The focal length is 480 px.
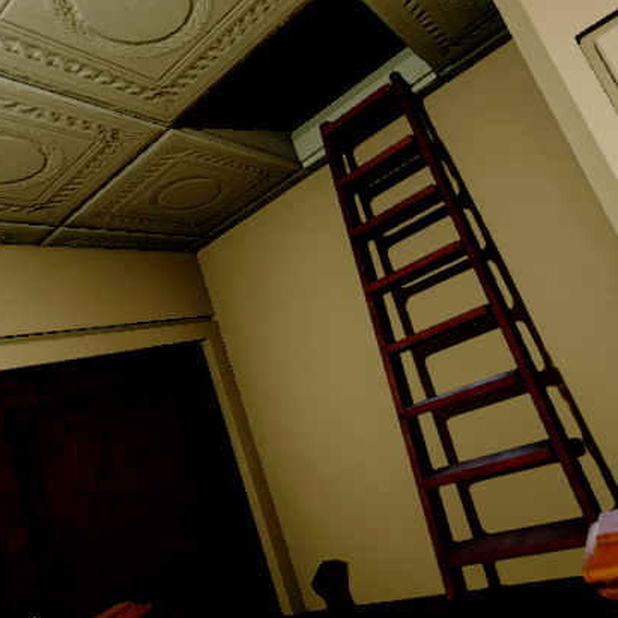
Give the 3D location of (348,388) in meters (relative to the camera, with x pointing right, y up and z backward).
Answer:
(0.26, -0.49, -3.09)

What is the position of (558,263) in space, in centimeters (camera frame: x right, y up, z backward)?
(126, 23, -229)

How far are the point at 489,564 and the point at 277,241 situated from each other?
2.31 metres

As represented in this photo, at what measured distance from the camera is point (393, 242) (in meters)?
2.83

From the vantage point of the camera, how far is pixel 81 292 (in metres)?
3.04

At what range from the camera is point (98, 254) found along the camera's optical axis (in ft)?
10.5

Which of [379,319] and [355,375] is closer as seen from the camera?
[379,319]

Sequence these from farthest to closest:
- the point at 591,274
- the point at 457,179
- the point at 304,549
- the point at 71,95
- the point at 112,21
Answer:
the point at 304,549 > the point at 457,179 > the point at 591,274 > the point at 71,95 > the point at 112,21

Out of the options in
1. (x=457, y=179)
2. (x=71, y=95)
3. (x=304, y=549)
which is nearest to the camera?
(x=71, y=95)

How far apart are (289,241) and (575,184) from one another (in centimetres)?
182

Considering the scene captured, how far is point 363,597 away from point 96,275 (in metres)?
2.58

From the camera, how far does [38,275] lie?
9.45 ft

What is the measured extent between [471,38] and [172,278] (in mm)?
2503

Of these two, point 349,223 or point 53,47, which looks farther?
point 349,223

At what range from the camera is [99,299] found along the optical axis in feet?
10.2

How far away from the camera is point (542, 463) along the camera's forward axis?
2.42 metres

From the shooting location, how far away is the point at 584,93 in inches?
60.5

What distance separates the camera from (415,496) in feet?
9.40

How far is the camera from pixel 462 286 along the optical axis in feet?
8.53

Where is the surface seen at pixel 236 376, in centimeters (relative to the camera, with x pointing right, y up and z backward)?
(-50, -48, -366)

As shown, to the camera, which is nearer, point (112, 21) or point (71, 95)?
point (112, 21)

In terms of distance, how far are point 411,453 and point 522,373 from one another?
637mm

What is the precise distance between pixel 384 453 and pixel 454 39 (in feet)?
7.67
